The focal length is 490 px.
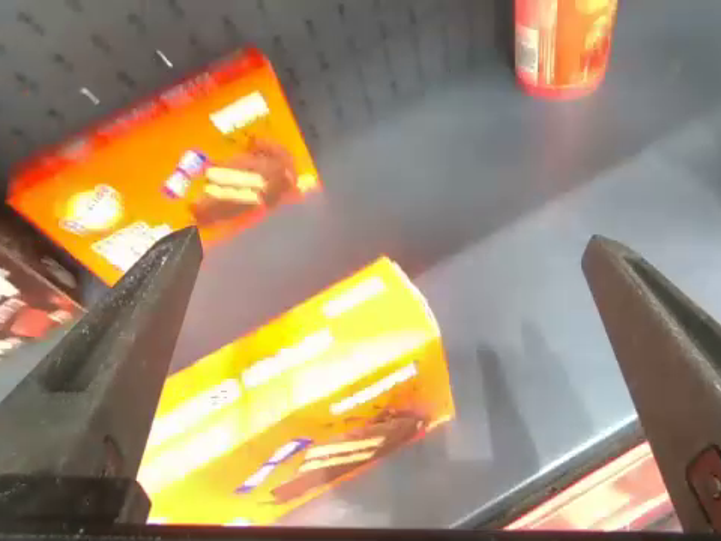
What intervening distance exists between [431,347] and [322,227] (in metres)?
0.19

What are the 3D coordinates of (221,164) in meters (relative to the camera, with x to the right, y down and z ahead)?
(-0.093, -0.072, 0.333)

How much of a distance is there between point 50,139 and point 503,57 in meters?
0.35

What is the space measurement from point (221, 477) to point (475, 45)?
37.1 centimetres

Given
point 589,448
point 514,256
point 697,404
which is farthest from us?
point 514,256

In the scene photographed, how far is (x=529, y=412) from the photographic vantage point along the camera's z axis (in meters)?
0.25

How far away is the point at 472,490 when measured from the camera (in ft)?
0.77

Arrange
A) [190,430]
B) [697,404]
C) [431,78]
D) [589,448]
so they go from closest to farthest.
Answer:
[697,404] < [190,430] < [589,448] < [431,78]

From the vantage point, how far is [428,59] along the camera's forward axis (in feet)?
1.29

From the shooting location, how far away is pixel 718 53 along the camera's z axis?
369 mm

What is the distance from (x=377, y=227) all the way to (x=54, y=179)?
0.666 ft

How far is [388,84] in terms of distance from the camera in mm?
394

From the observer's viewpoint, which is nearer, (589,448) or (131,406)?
(131,406)

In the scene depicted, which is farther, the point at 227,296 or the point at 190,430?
the point at 227,296

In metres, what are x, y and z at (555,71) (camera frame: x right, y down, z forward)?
(0.141, -0.144, 0.359)

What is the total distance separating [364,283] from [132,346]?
0.372ft

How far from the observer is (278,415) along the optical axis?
168 mm

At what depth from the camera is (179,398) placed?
174 mm

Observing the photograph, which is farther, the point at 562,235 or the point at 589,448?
the point at 562,235

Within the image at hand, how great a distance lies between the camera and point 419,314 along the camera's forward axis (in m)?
0.18

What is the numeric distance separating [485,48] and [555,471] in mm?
330

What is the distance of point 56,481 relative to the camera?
6.0cm

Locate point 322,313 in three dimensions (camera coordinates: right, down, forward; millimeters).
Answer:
(-14, 16, 184)
